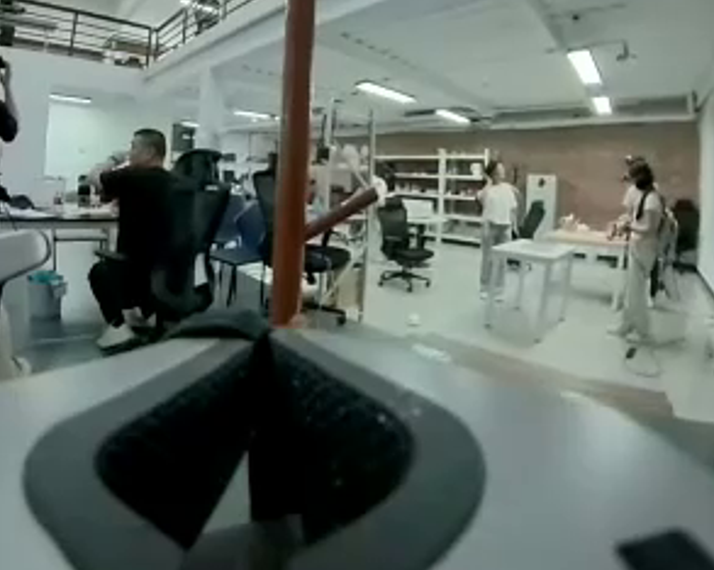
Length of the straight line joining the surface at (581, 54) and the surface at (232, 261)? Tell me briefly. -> Roughly 3.64 m.
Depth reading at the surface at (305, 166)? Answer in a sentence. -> It's roughly 0.36 m from the lens.
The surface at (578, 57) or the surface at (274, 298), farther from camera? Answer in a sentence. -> The more distant is the surface at (578, 57).
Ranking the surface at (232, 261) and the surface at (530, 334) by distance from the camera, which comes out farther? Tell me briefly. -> the surface at (530, 334)
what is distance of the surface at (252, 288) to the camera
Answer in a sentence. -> The surface at (252, 288) sits about 3.35 m away.
